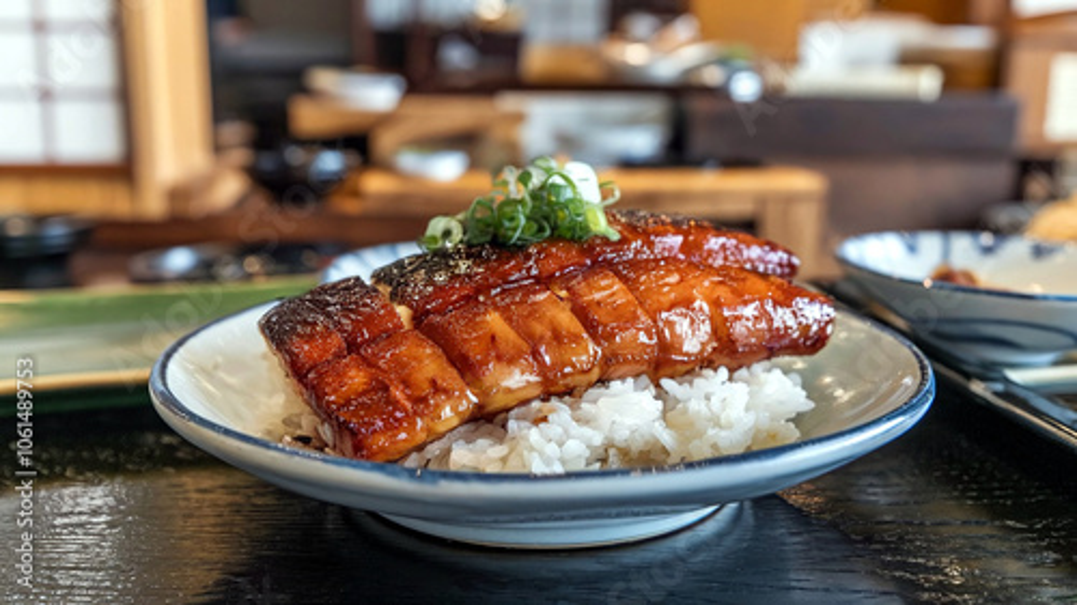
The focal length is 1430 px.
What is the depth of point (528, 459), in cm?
35.8
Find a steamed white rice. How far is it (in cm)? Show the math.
Pixel: (614, 427)
Edges: (287, 440), (813, 405)
Apparent size = sqrt((813 - 287)^2 + (440 - 405)^2) = 527 px
Physical size: about 14.0 cm
Depth = focal length * physical size / apparent size = 1430 * 14.0 / 527 = 38.0 cm
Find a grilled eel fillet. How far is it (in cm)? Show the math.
Pixel: (524, 334)
Edges: (283, 364), (821, 296)
Apparent size = sqrt((821 - 283)^2 + (364 - 296)^2) = 542 px
Physical size: about 14.5 cm
Depth = focal length * physical size / apparent size = 1430 * 14.5 / 542 = 38.3 cm
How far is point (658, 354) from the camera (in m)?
0.391
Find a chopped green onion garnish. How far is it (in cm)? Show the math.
Pixel: (530, 207)
Edges: (418, 242), (617, 190)
Apparent size = sqrt((617 - 418)^2 + (242 - 190)^2) = 206 px
Physical size: about 5.9 cm
Depth = focal length * physical size / apparent size = 1430 * 5.9 / 206 = 41.0 cm
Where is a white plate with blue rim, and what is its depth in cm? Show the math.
Pixel: (526, 504)
Edges: (158, 407), (901, 433)
Apparent size = sqrt((901 - 158)^2 + (433 - 407)^2) = 743 px
Physical size: about 17.9 cm
Depth = focal length * physical size / apparent size = 1430 * 17.9 / 743 = 34.5 cm
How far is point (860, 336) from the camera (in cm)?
42.9
